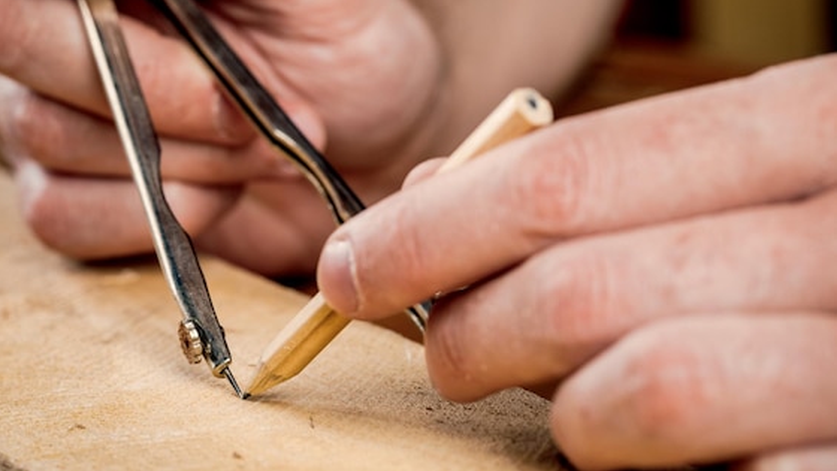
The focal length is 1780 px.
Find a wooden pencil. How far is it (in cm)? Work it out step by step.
Location: (332, 322)
Edges: (248, 393), (535, 91)
Size in the image = √((535 − 248)² + (393 − 91)²) = 417 px
Real size ≈ 7.0 cm
Depth = focal length × real size ÷ size in the image = 1780 × 7.0 ÷ 417 = 29.9 cm
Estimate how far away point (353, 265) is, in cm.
28.8
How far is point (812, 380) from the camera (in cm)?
25.6
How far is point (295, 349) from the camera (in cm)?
30.4
